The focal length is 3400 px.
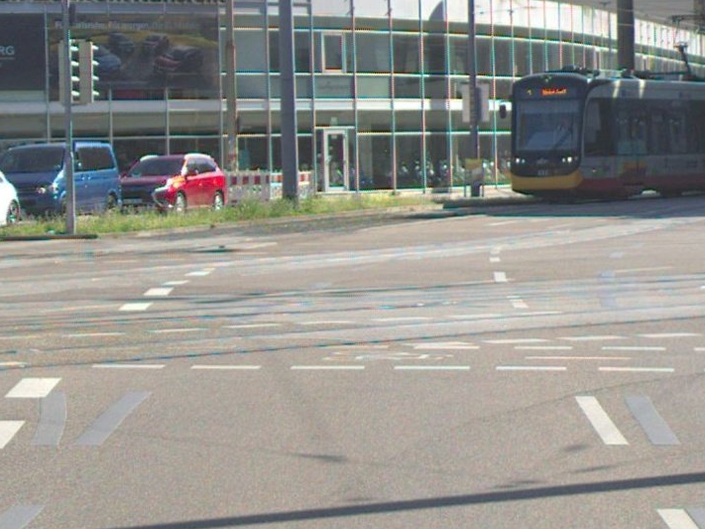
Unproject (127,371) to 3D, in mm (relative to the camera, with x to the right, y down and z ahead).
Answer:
(-1511, 714, 22860)

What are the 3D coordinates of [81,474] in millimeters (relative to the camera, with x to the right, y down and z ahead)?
(-1326, 1021, 16663)

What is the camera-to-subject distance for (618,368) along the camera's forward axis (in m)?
23.0

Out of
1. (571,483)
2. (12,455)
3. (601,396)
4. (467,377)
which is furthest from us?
(467,377)

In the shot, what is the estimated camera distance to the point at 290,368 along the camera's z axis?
23.1 meters

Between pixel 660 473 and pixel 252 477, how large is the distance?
2.00 meters

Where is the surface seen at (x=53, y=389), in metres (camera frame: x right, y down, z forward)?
(-1.88, 0.78, 21.35)

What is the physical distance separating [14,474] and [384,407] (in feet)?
12.6

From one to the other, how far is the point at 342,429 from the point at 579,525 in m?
4.55

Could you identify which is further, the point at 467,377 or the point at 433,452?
the point at 467,377

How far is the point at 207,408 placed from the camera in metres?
20.0

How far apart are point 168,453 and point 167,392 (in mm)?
3491

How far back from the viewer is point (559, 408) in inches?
793

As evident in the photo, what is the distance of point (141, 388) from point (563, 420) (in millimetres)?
3226

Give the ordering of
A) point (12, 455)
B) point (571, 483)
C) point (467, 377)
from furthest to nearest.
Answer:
point (467, 377), point (12, 455), point (571, 483)

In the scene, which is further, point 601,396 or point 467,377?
point 467,377

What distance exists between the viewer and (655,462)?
681 inches

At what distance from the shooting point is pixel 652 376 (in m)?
22.5

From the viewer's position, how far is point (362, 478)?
16431 mm

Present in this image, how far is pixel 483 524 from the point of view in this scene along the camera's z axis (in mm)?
14553

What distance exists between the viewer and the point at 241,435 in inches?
734

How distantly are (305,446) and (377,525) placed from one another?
11.7ft
